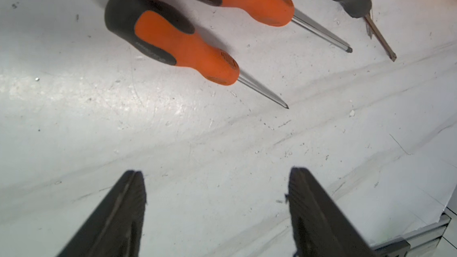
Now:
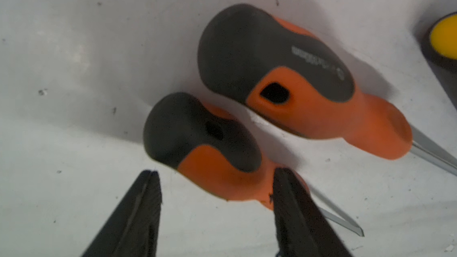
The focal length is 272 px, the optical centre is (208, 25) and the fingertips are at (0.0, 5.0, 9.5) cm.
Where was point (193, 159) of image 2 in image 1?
[142, 21]
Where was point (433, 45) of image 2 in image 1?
out of view
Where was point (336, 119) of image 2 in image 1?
out of view
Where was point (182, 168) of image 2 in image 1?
[135, 29]
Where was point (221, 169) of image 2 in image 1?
[164, 28]
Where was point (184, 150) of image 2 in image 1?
[135, 16]
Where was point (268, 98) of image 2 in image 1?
out of view
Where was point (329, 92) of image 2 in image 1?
out of view
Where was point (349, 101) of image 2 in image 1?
out of view
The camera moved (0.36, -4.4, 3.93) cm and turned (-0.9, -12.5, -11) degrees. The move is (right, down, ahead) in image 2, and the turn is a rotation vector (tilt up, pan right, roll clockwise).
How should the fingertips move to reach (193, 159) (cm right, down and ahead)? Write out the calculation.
Same point in image 1: (142, 21)
Lens distortion: small
Corrected for the turn = (142, 21) rotated by (0.9, 12.5, 11) degrees = (205, 10)
Disparity in y = 10 − 159 = -149 px
Pixels from centre = 10 − 25 = -15 px
Depth = (focal length × move down − pixels from centre × move ahead) / disparity = (272 × (-4.4) − (-15) × 3.93) / (-149) = (-1196.8 − (-58.95)) / (-149) = -1137.85 / (-149) = 7.6 cm
Right of the camera ≈ -0.4 cm
Down from the camera ≈ 3.5 cm
Offset = (right, down, depth) − fingertips = (-0.4, 3.5, 7.6) − (0.0, 5.0, 9.5) = (-0.4, -1.5, -1.9) cm
Would the fingertips close on that exact spot? no
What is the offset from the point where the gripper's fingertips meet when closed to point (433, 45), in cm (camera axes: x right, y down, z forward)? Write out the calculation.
Same point in image 1: out of view, so can't triangulate
Estimated depth ≈ 10.5 cm
Right of the camera = (x − centre x) × depth / focal length = (433 − 208) × 10.5 / 272 = 8.7 cm
Down from the camera = (y − centre y) × depth / focal length = (45 − 25) × 10.5 / 272 = 0.8 cm
Offset = (right, down, depth) − fingertips = (8.7, 0.8, 10.5) − (0.0, 5.0, 9.5) = (8.7, -4.2, 1.0) cm
Would the fingertips close on that exact spot? no
